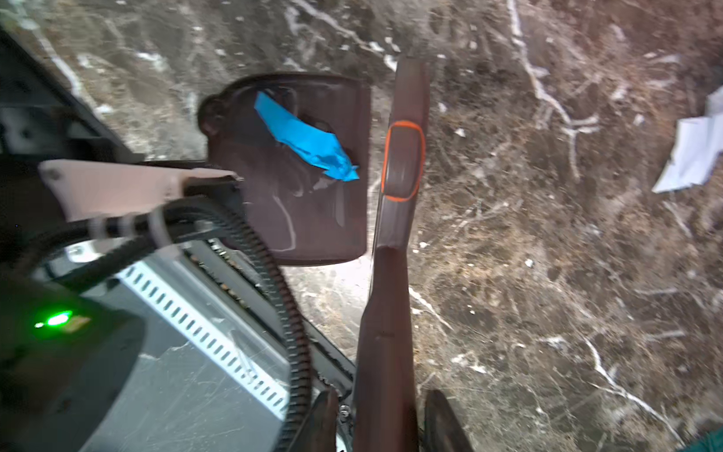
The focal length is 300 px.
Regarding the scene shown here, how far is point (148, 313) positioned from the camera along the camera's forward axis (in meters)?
0.37

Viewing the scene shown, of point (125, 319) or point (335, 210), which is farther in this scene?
point (335, 210)

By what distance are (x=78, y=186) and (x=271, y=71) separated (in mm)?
182

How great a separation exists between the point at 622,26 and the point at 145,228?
384mm

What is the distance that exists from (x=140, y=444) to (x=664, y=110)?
2.374 feet

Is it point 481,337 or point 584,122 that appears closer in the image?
point 584,122

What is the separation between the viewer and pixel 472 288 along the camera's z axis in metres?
0.32

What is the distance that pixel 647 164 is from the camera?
0.27 metres

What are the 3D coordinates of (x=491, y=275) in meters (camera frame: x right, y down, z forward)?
(0.143, 0.051, 0.315)

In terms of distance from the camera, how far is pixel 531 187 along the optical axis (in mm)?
290

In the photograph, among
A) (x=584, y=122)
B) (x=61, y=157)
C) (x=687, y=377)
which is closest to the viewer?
(x=61, y=157)

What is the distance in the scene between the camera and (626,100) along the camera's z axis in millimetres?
263

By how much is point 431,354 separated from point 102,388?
0.998 feet

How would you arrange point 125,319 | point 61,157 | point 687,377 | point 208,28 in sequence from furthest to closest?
1. point 687,377
2. point 208,28
3. point 61,157
4. point 125,319

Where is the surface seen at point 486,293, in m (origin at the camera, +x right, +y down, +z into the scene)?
(0.140, 0.071, 0.320)

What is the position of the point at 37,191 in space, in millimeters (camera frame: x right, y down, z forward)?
(-161, -16, 158)

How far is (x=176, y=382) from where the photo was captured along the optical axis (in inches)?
15.36

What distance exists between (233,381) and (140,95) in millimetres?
320

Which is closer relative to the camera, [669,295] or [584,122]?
[584,122]

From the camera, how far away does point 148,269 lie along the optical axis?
35.7 centimetres

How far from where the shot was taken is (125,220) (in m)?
0.15

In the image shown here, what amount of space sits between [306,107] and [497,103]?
182 millimetres

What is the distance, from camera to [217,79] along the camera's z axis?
30.1 centimetres
